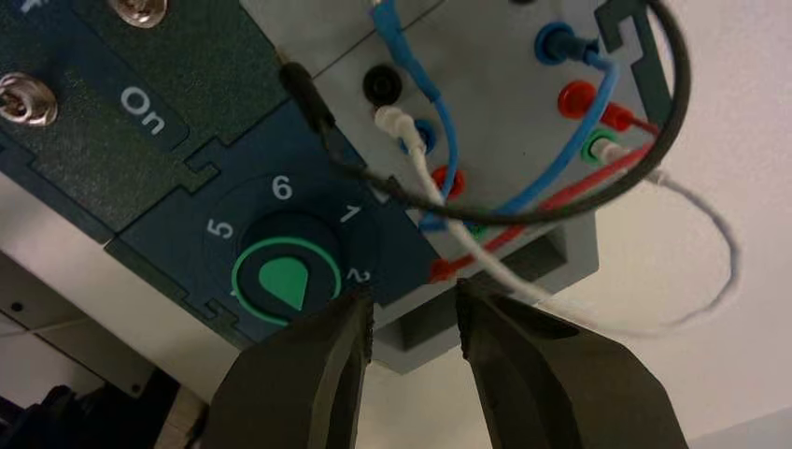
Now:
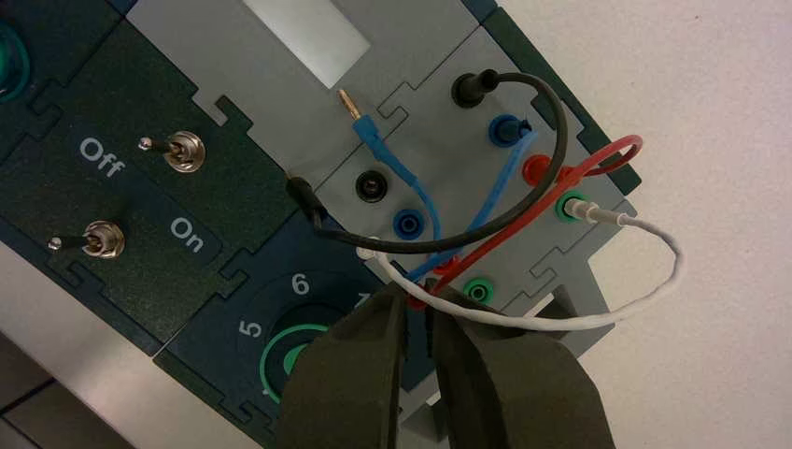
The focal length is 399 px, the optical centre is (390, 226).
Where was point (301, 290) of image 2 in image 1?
[282, 194]
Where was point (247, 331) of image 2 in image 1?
[216, 231]
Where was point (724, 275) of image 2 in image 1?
[694, 223]
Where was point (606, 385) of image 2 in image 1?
[557, 306]
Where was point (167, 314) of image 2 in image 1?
[120, 202]
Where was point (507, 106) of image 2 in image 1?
[565, 10]
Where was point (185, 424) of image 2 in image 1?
[140, 298]
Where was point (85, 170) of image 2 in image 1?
out of view
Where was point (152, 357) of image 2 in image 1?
[103, 245]
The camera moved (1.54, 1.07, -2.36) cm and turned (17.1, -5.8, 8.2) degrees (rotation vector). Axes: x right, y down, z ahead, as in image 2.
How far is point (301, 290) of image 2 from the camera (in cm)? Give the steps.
In image 1: (282, 194)
Lens distortion: small
With the camera's turn undone = (282, 194) rotated by (-17.1, 5.8, -8.2) degrees = (327, 327)
Shift in y = 327 - 290 = 37 px
Pixels from centre = 327 - 226 = 101 px
Depth = (focal length · move down - pixels from centre · move ahead) / shift = (399 · 1.07 - 101 · (-2.36)) / 37 = (426.93 - (-238.36)) / 37 = 665.29 / 37 = 18.0 cm
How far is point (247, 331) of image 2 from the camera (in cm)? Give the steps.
In image 1: (216, 231)
Lens distortion: small
With the camera's turn undone = (216, 231) rotated by (-17.1, 5.8, -8.2) degrees = (265, 374)
Shift in y = 374 - 331 = 43 px
Pixels from centre = 374 - 226 = 148 px
Depth = (focal length · move down - pixels from centre · move ahead) / shift = (399 · 1.07 - 148 · (-2.36)) / 43 = (426.93 - (-349.28)) / 43 = 776.21 / 43 = 18.1 cm
